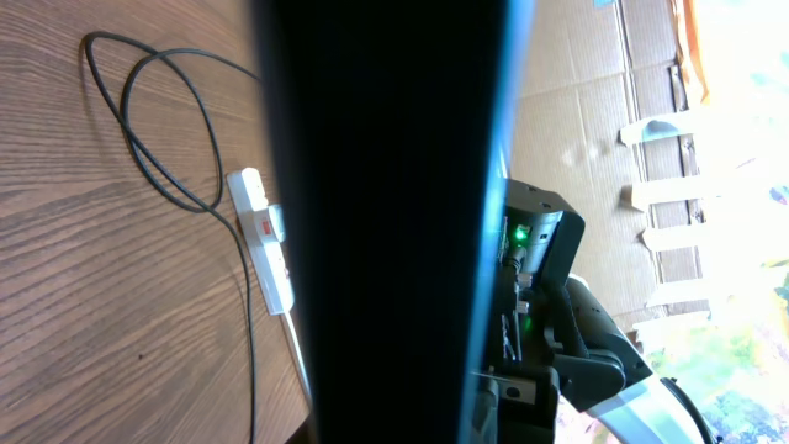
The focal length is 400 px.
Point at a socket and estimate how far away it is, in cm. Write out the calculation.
Position in the image: (265, 241)
Opposite edges: (246, 168), (289, 311)
Apparent span = √((289 − 246)² + (311 − 168)²) = 149 px
True span ≈ 20.8 cm
Distance = focal length × true span / apparent span = 400 × 20.8 / 149 = 55.8 cm
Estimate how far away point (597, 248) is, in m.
0.943
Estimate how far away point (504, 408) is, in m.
0.189
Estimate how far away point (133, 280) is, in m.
0.326
